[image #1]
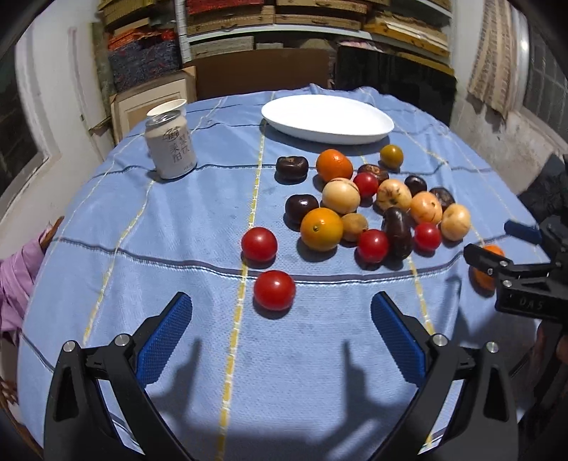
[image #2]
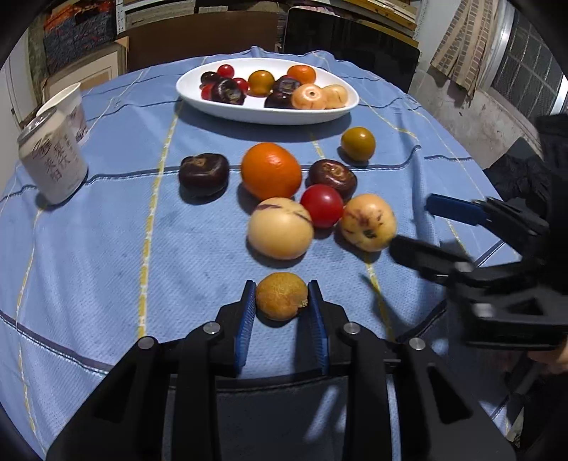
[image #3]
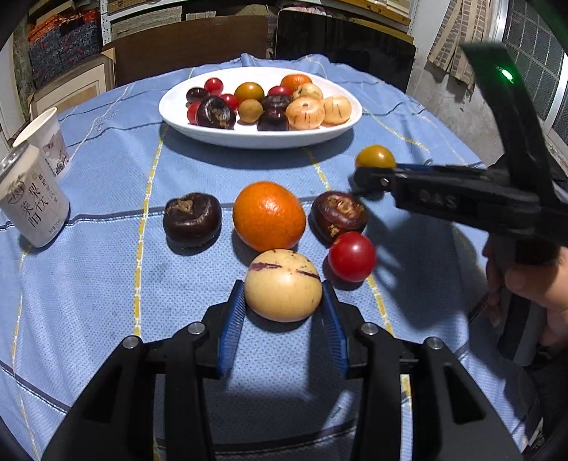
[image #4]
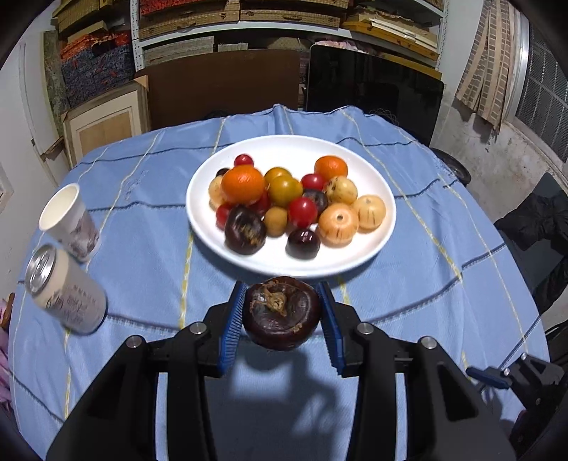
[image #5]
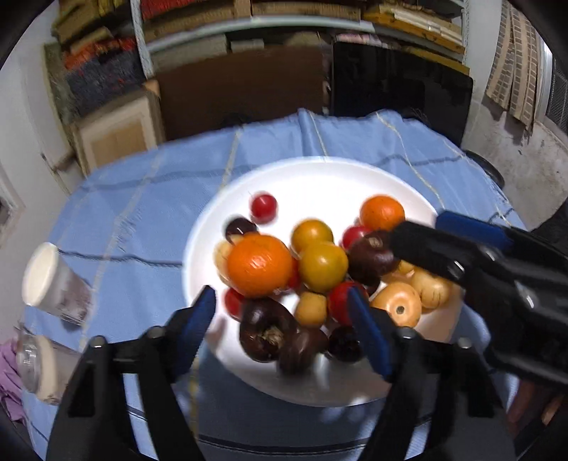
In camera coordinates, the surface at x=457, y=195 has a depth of 10.0 inches.
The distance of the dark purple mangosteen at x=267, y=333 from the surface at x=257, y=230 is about 4.0 inches.
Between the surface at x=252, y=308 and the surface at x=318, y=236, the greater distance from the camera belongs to the surface at x=318, y=236.
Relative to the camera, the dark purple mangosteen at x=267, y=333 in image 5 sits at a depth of 5.2 inches.
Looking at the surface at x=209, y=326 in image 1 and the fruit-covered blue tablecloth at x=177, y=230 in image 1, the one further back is the fruit-covered blue tablecloth at x=177, y=230 in image 1.
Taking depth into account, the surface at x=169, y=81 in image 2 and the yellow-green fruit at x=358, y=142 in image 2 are 14.5 inches apart.
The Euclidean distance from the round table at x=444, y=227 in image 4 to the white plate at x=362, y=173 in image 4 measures 5.8 inches.
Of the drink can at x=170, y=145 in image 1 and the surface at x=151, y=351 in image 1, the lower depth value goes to the surface at x=151, y=351 in image 1.
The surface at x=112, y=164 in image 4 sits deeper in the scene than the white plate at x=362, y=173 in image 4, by 2.0 inches.
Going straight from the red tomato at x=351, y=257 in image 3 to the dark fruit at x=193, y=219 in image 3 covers 3.9 inches.
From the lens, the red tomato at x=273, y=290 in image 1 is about 5.8 inches away.
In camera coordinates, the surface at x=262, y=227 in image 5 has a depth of 9.0 inches.
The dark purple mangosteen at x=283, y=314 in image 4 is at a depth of 4.0 inches.
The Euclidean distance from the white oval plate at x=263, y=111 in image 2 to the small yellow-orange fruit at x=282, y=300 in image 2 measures 6.6 inches.
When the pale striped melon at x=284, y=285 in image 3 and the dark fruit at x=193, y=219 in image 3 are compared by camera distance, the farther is the dark fruit.
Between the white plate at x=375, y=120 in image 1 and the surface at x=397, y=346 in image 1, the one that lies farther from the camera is the white plate at x=375, y=120 in image 1.
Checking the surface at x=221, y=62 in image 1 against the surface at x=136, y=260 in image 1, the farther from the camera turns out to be the surface at x=221, y=62 in image 1.
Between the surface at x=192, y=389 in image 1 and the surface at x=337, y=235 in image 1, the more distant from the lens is the surface at x=337, y=235 in image 1.
